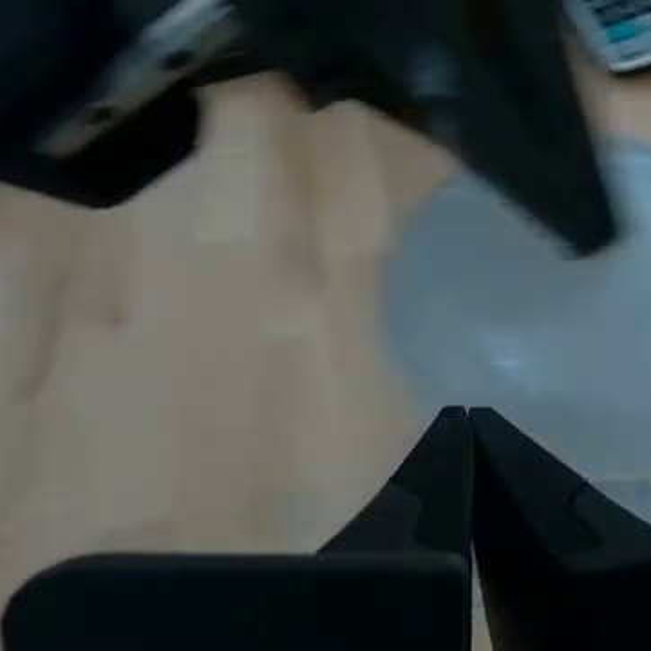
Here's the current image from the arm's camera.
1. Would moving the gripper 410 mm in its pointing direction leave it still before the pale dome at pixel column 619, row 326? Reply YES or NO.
NO
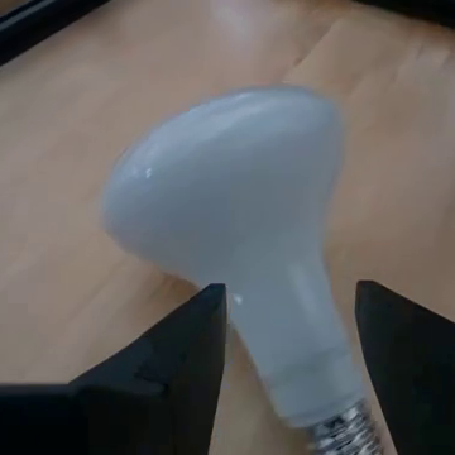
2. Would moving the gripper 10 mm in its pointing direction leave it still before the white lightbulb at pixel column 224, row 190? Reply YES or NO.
YES
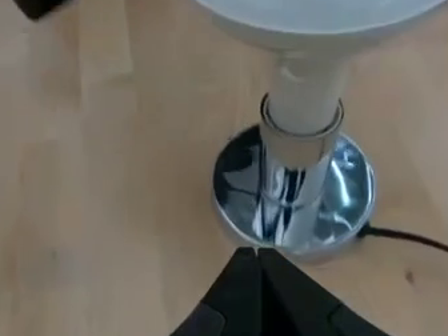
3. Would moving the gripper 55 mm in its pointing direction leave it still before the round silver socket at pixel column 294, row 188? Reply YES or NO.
YES
